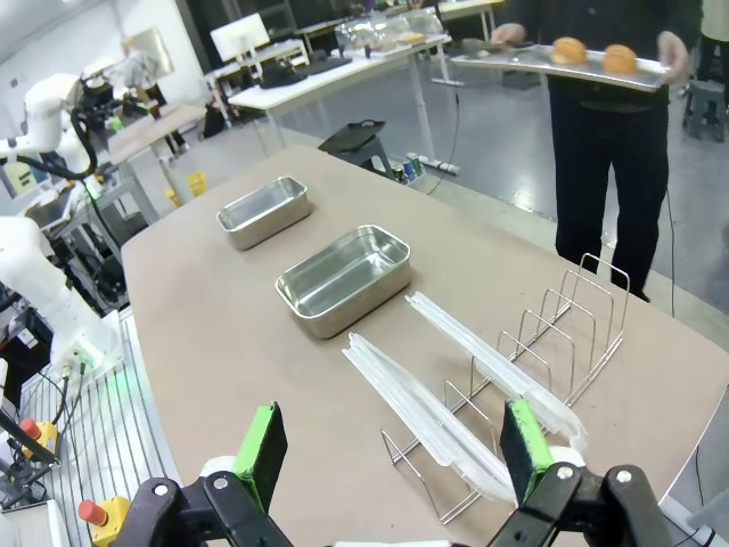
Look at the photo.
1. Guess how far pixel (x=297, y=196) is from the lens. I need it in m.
0.809
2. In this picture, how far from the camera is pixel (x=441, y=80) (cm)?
402.2
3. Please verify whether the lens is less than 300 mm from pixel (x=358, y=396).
nope
